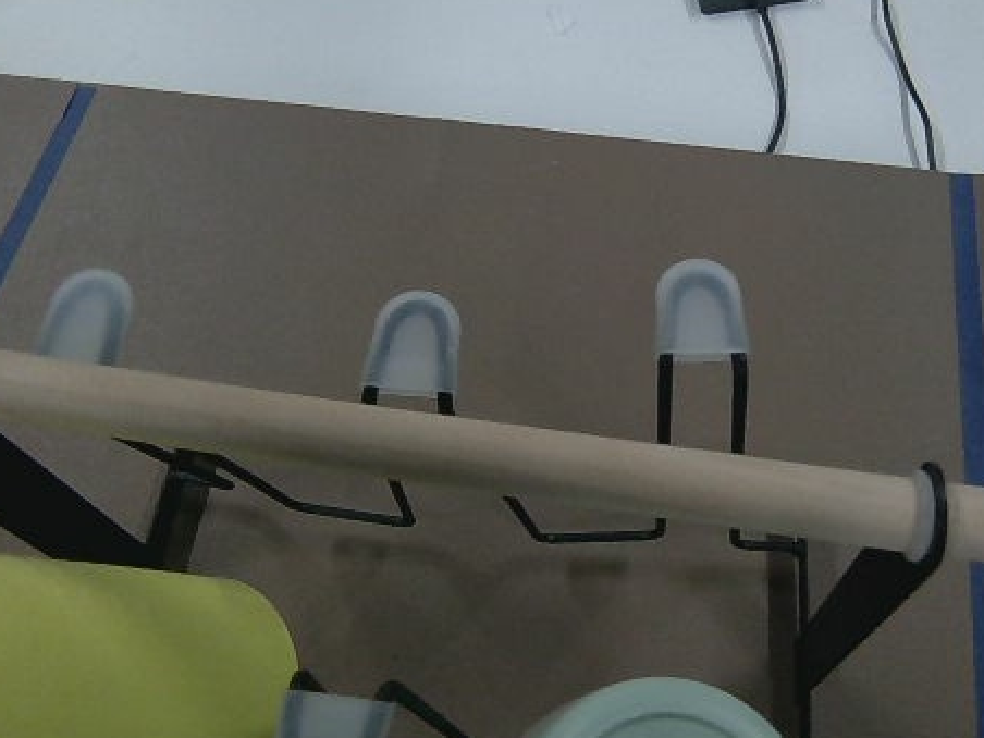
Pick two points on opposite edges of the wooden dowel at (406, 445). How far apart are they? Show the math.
Physical size ≈ 1.2 cm
Opposite edges: (402, 477), (411, 413)
Size in pixels = sqrt((411 - 402)^2 + (477 - 413)^2) = 65 px
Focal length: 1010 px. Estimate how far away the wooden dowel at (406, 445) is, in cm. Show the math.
Depth = focal length * physical size / size in pixels = 1010 * 1.2 / 65 = 18.6 cm
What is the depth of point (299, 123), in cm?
46.1
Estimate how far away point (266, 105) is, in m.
0.466
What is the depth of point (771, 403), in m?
0.393
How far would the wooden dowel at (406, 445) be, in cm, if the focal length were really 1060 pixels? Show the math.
Depth = focal length * physical size / size in pixels = 1060 * 1.2 / 65 = 19.6 cm
